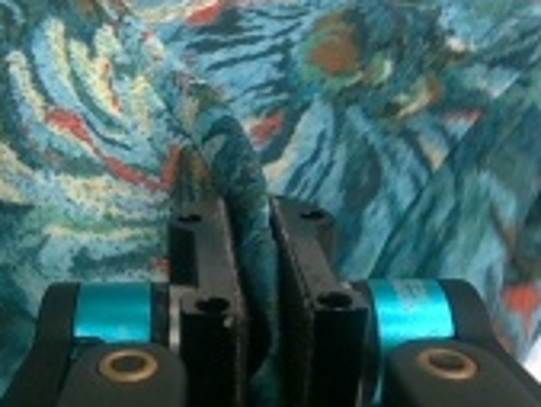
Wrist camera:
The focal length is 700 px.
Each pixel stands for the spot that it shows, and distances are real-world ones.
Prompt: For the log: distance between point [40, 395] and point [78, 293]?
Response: 0.8 inches.

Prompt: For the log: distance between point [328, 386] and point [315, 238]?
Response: 0.9 inches.

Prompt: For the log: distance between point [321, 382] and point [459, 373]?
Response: 0.8 inches.

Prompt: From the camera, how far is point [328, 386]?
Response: 3.5 inches.

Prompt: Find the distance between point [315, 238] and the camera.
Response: 4.0 inches.

